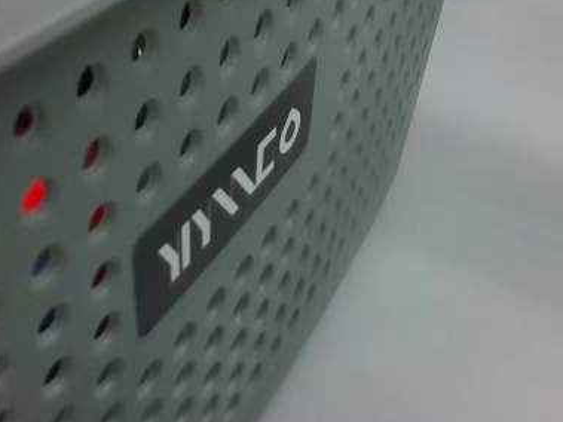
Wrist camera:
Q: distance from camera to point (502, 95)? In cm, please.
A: Approximately 37.0 centimeters.
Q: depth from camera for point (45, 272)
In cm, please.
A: Depth: 10.9 centimeters.
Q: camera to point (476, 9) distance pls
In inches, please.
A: Estimated at 16.8 inches.
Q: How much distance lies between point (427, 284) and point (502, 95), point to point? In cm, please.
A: 12.2 centimeters or so.
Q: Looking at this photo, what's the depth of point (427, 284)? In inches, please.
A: It's about 11.1 inches away.
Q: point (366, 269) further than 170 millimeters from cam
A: Yes
